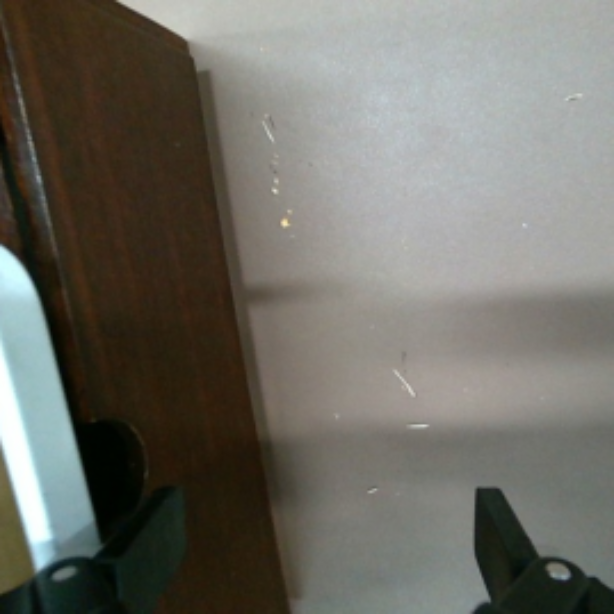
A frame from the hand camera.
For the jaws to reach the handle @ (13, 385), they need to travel 6.8 centimetres to the left, 5.0 centimetres up and 5.0 centimetres back.
